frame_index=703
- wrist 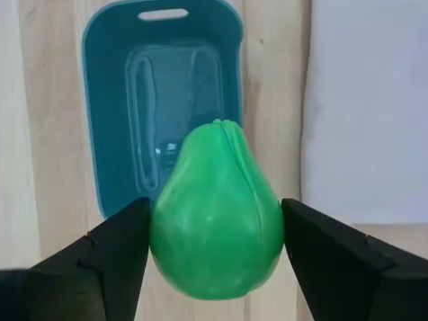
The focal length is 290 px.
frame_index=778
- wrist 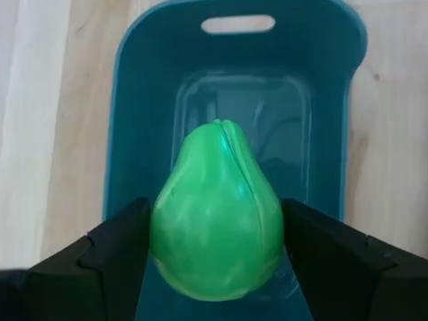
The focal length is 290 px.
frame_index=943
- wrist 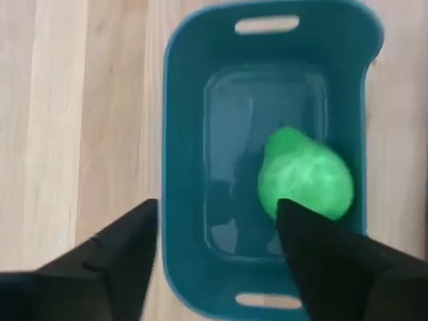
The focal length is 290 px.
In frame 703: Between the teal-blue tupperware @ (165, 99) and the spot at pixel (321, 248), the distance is 0.188 m.
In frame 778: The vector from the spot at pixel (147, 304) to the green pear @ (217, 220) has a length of 0.080 m.
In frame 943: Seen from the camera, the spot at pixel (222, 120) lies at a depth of 0.198 m.
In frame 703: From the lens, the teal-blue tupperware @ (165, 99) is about 0.240 m away.
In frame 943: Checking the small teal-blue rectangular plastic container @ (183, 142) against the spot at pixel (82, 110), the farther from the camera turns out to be the spot at pixel (82, 110).
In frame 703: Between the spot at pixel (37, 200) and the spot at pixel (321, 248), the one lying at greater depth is the spot at pixel (37, 200).
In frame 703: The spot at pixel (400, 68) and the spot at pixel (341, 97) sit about 0.051 m from each other.
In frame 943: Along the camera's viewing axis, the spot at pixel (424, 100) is 0.188 m out.
